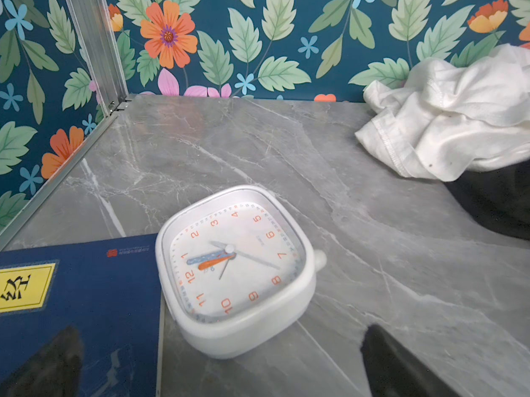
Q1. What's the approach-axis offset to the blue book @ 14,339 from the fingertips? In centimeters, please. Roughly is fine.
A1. 5 cm

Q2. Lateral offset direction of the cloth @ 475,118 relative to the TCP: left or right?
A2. right

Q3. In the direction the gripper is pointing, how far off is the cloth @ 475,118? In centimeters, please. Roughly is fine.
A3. 19 cm

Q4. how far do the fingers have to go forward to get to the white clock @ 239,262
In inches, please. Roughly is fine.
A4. 3 in

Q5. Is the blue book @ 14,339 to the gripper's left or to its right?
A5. left

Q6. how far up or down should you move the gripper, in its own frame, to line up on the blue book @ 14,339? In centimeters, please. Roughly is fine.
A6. 7 cm down

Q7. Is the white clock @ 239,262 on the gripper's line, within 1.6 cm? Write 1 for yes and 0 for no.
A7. 0

